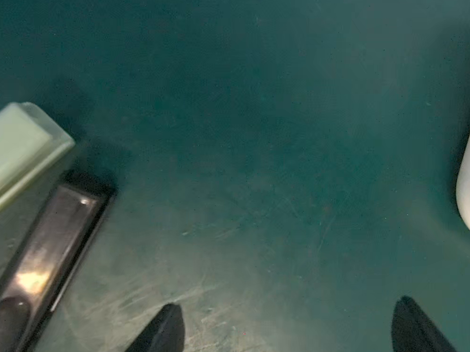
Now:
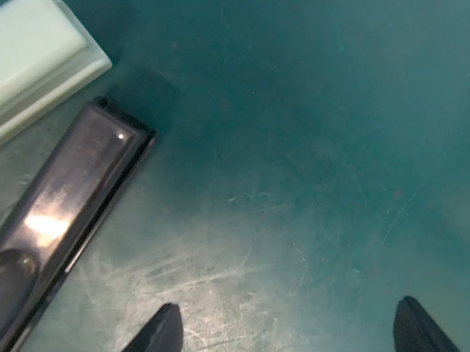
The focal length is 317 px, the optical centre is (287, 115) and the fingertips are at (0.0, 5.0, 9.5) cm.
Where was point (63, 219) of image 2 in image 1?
[45, 269]
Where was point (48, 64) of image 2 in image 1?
[25, 156]
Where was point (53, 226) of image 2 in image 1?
[38, 276]
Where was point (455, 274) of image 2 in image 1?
[387, 267]
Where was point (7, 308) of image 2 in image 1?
[7, 343]
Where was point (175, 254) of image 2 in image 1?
[142, 285]
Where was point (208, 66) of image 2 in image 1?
[154, 131]
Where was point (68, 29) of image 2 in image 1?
[38, 130]
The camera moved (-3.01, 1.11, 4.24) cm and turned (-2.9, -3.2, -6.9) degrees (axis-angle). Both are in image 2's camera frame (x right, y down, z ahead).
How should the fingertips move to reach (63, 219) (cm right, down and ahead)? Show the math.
In image 1: (45, 269)
Lens distortion: small
Corrected for the turn = (45, 269) rotated by (2.9, 3.2, 6.9) degrees = (62, 217)
Parallax in y = 217 - 219 = -2 px, too small to triangulate
Depth: about 10.0 cm
Right of the camera: about -7.1 cm
Down from the camera: about 3.1 cm
Offset = (right, down, depth) - fingertips = (-7.1, 3.1, 10.0) - (0.0, 5.0, 9.5) = (-7.1, -1.9, 0.5) cm
Between the fingers? no
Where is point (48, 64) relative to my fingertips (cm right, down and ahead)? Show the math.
In image 1: (25, 156)
Lens distortion: small, but non-square pixels can throw off triangulation
Depth: about 9.6 cm
Right of the camera = (x - centre x) * depth / focal length = (48 - 287) * 9.6 / 317 = -7.2 cm
Down from the camera = (y - centre y) * depth / focal length = (64 - 115) * 9.6 / 317 = -1.5 cm
Offset = (right, down, depth) - fingertips = (-7.2, -1.5, 9.6) - (0.0, 5.0, 9.5) = (-7.2, -6.5, 0.1) cm
Between the fingers? no
